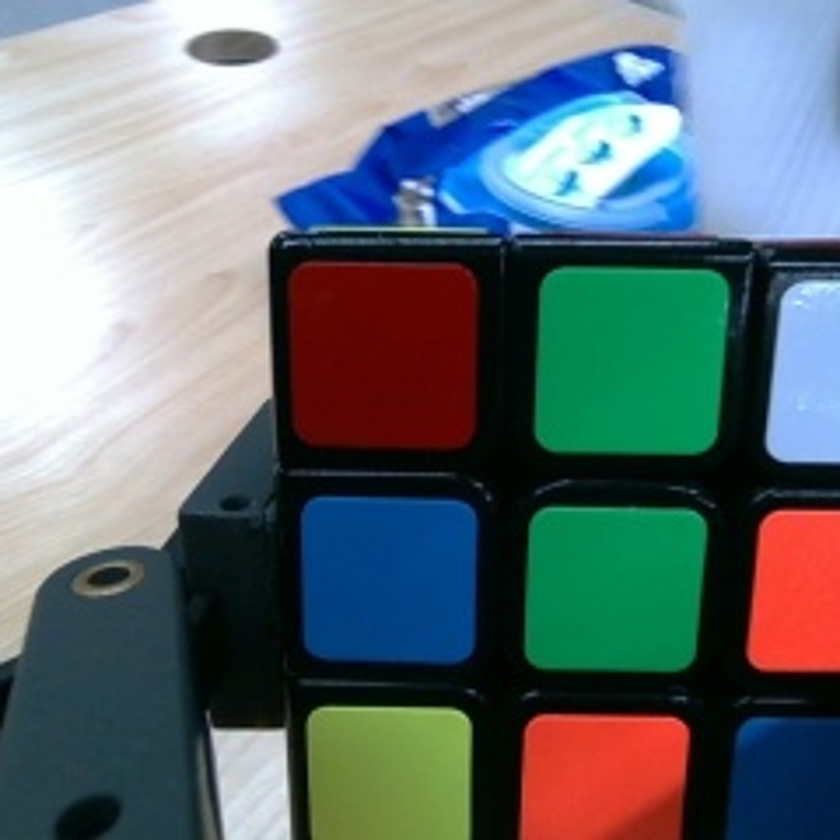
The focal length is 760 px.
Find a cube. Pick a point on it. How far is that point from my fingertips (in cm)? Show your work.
Where the fingertips would meet: at (559, 433), depth ≈ 11.2 cm
Cube: at (617, 565), depth ≈ 7.1 cm
Ahead = object depth - fingertip depth = 7.1 - 11.2 = -4.1 cm
Right of the fingertips ≈ 0.2 cm
Down from the fingertips ≈ 1.2 cm
Total distance = √(ahead² + right² + down²) = √((-4.1)² + 0.2² + 1.2²) = 4.3 cm
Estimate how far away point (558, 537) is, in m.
0.071
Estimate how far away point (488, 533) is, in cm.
7.1
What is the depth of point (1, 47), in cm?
39.9
